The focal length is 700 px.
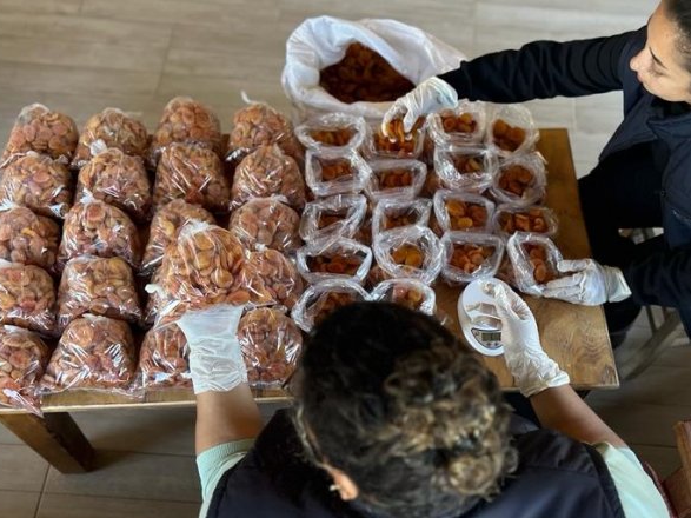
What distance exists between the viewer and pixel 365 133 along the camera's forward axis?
1.55 metres

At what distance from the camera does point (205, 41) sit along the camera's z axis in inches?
97.6

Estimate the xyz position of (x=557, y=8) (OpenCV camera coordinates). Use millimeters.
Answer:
(787, -931, 2544)

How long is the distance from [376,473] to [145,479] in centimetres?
121

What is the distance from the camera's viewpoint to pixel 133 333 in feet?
4.38

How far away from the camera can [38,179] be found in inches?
55.7

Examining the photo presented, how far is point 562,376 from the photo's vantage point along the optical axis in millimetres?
1137

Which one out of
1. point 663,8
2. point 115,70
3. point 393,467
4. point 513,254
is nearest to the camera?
point 393,467

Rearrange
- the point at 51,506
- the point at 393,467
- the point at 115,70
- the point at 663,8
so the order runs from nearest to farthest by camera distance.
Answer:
1. the point at 393,467
2. the point at 663,8
3. the point at 51,506
4. the point at 115,70

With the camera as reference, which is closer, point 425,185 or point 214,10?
point 425,185

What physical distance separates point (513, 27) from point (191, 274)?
1767 mm

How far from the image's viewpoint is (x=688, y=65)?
3.26 ft

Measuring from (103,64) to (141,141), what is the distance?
1041 millimetres

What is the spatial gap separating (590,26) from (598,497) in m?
2.10

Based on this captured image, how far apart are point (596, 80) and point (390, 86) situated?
0.59 meters

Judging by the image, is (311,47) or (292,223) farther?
(311,47)

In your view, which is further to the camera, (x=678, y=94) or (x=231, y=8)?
(x=231, y=8)

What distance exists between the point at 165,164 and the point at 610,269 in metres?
0.91

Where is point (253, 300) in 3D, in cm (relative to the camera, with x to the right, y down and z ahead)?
(-16, 7, 125)

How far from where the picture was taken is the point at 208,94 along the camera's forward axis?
235cm

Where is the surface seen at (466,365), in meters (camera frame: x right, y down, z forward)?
(0.12, 0.10, 0.68)

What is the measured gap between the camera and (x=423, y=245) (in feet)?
4.53

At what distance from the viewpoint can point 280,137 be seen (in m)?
1.50
